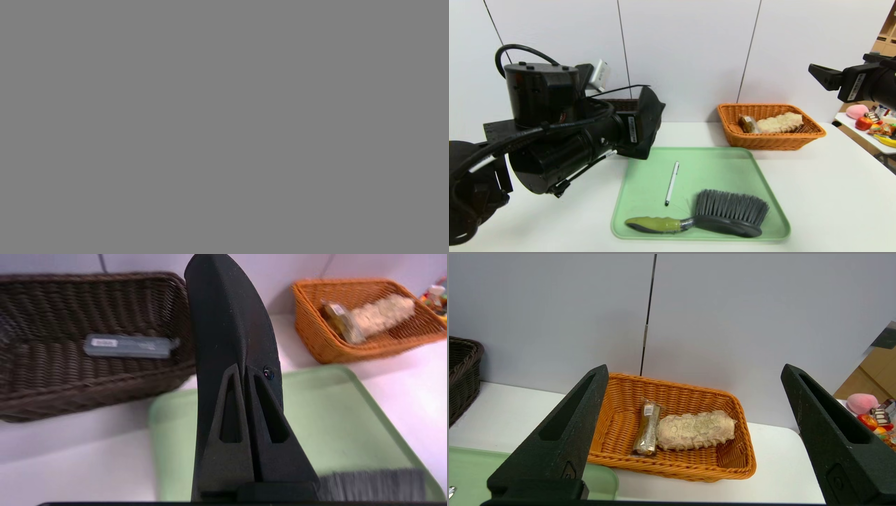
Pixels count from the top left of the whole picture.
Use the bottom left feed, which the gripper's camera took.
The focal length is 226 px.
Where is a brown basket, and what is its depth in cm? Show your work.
Position in the image: (70, 359)
Endpoints: (95, 274), (97, 407)
Apparent span = sqrt((97 - 95)**2 + (407 - 274)**2) = 133 px
Physical span ~ 18.7 cm
Distance = focal length * physical span / apparent span = 226 * 18.7 / 133 = 31.8 cm
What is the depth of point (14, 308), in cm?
30.8
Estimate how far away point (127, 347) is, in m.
0.357
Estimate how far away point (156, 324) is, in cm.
40.2
